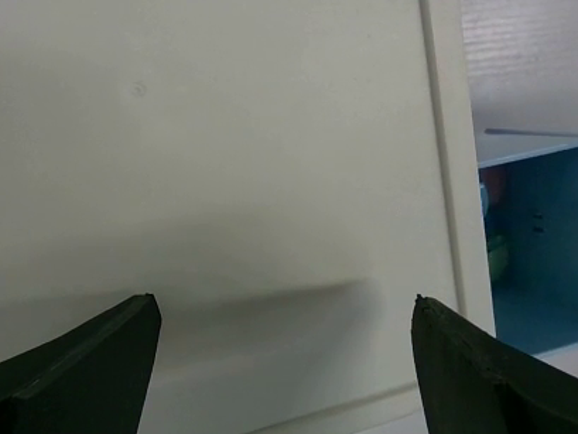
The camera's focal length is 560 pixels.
> Let me check the distance from point column 48, row 354 to point column 472, row 260. Report lengths in millimeters. Answer in JSON.
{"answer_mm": 122}
> Which is at less depth: point column 472, row 260 or point column 564, row 356? Answer in JSON.
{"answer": "point column 472, row 260"}
> Point column 327, row 419 — depth (millimeters)? Answer in JSON.
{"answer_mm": 169}
> Where along the depth axis is point column 341, row 407, counting from the camera (millimeters)? Answer in JSON.
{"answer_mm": 170}
> What depth does the camera see point column 414, row 96 at (millimeters)? Answer in JSON.
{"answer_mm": 157}
